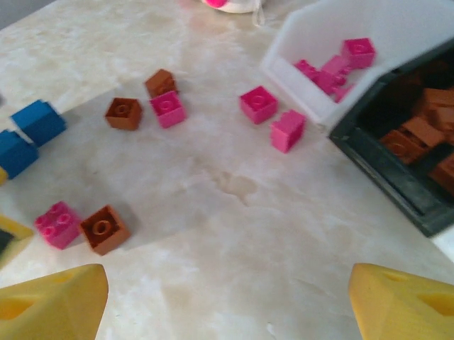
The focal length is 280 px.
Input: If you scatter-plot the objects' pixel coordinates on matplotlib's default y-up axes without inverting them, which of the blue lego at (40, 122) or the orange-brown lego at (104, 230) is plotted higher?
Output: the orange-brown lego
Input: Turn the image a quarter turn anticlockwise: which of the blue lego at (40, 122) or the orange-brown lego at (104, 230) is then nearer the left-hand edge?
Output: the blue lego
